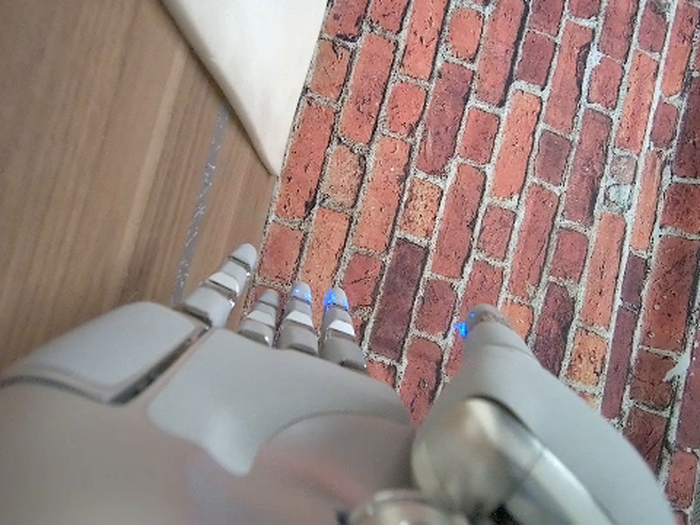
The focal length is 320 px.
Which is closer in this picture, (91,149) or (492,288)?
(91,149)

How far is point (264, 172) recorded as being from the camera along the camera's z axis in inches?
17.03

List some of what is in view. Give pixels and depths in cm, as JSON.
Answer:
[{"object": "foam", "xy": [248, 53], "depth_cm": 25.4}]

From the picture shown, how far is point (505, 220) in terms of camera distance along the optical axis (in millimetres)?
573

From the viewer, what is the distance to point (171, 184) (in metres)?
0.207

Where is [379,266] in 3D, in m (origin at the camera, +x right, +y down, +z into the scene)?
(0.048, 0.006, 0.540)

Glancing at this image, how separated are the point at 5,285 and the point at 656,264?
84.5 cm

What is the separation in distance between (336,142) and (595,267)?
0.493 m

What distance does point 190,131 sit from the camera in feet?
0.710

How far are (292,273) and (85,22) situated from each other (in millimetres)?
417

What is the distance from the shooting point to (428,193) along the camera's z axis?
0.559 meters

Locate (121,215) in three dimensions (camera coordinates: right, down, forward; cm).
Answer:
(-12.0, -2.3, 16.3)

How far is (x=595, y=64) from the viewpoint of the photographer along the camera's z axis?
620 mm

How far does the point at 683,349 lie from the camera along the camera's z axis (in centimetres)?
58.8

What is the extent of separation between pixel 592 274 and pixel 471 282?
0.220 metres

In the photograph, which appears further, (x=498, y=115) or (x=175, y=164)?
(x=498, y=115)

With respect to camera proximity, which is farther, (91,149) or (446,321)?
(446,321)

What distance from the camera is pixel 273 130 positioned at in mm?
378
